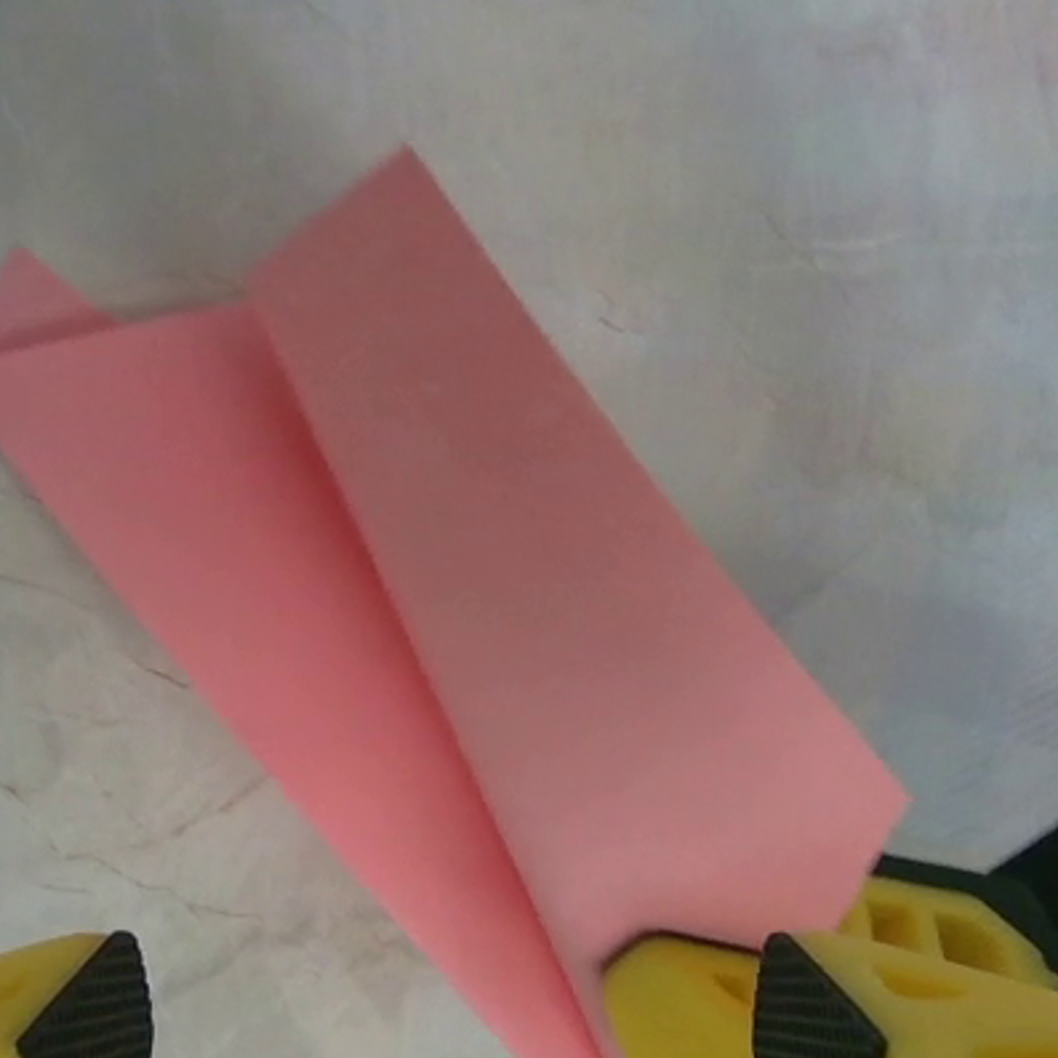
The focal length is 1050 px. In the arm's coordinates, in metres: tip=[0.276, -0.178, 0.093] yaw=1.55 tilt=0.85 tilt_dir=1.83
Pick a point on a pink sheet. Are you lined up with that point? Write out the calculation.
Pink sheet: at (696, 803)
Where the gripper would land if lowered straight down: (38, 762)
Gap right in the image ≈ 0.058 m
Gap up in the image ≈ -0.005 m
Image right, in the arm's axes = (cos(yaw), sin(yaw)) = (cos(1.55), sin(1.55)) = (0.021, 1.000)
Image up, in the arm's axes = (-sin(yaw), cos(yaw)) = (-1.000, 0.021)
Move = gap right × image right + gap up × image up = 0.058 × (0.021, 1.000) + (-0.005) × (-1.000, 0.021) = (0.006, 0.058) m
Goal = tip + move = (0.276, -0.178) + (0.006, 0.058) = (0.282, -0.120) m
Length of the move = √(0.006² + 0.058²) = 0.058 m
Lined up (within 0.02 m)? 0.058 ≥ 0.02, so no
